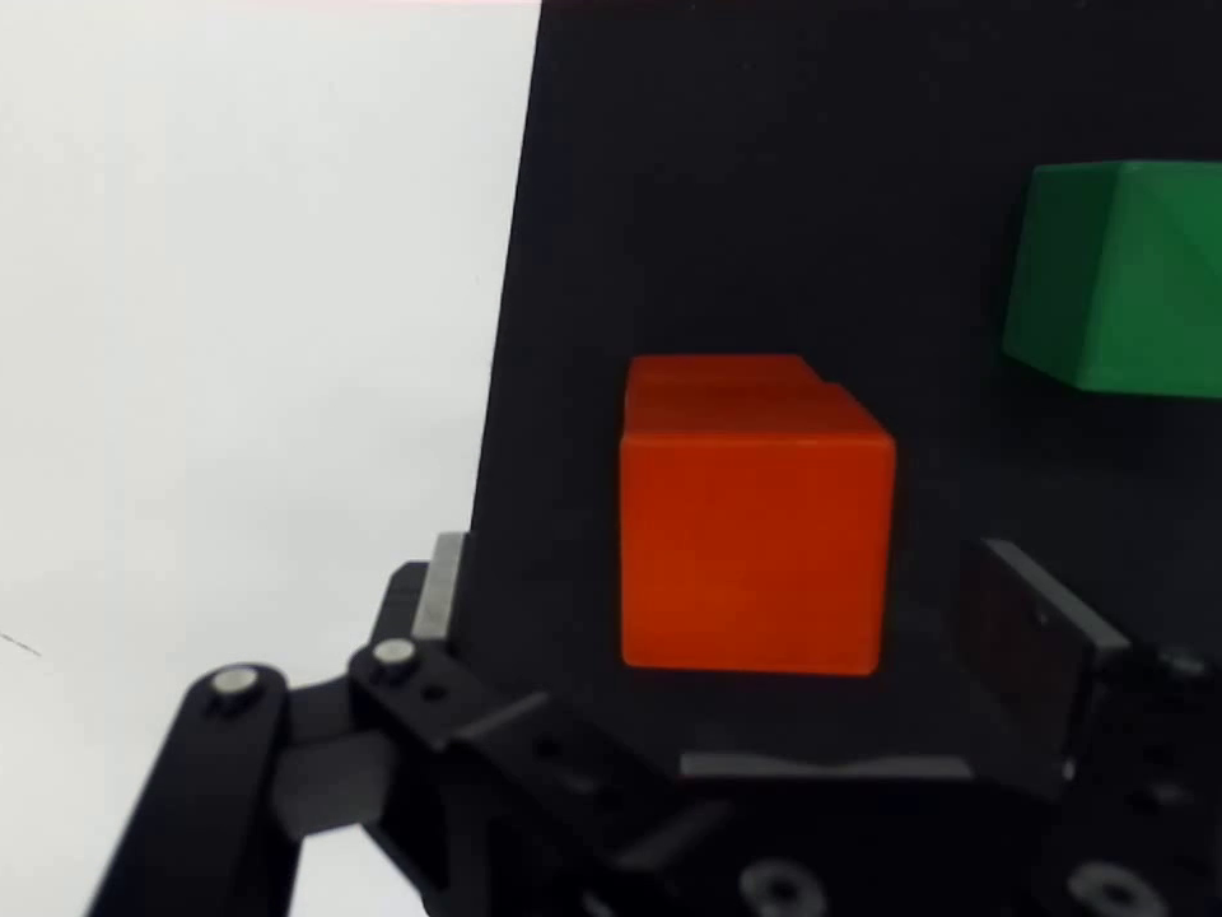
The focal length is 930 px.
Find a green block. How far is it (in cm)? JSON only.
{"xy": [1188, 279], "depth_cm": 19.9}
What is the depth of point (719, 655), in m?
0.184
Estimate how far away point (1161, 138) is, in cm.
24.4
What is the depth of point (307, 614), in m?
0.326
